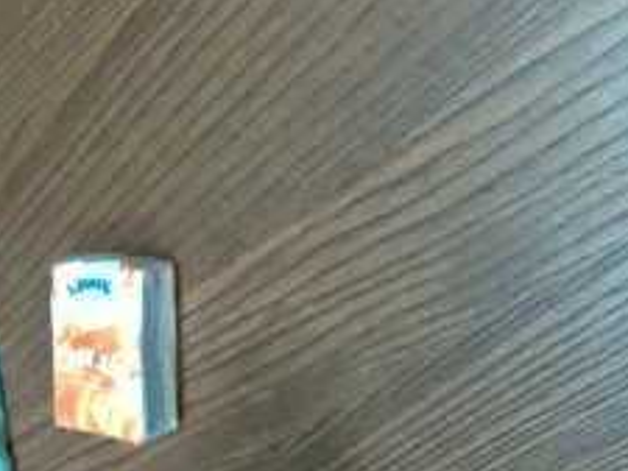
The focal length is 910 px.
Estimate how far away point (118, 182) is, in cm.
41.4
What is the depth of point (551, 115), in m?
0.314
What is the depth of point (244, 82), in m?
0.378
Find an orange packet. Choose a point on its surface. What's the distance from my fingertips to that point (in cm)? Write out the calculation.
Where the fingertips would meet: at (369, 461), depth ≈ 9.5 cm
Orange packet: at (115, 388), depth ≈ 38.1 cm
Ahead = object depth − fingertip depth = 38.1 − 9.5 = 28.6 cm
Right of the fingertips ≈ -10.8 cm
Down from the fingertips ≈ 7.5 cm
Distance = √(ahead² + right² + down²) = √(28.6² + (-10.8)² + 7.5²) = 31.5 cm
